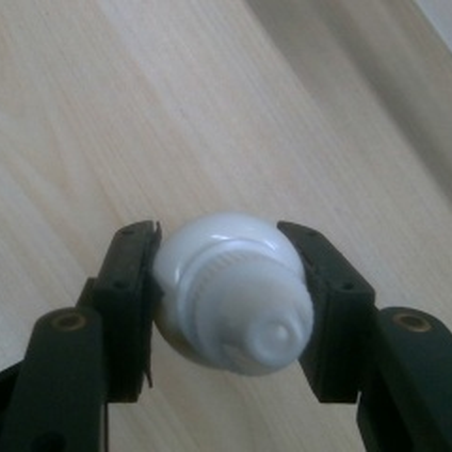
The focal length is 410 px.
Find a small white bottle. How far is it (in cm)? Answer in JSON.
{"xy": [234, 315], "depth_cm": 6.6}
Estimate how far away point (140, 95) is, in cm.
15.1
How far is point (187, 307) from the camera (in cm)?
7.4
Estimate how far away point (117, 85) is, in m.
0.150
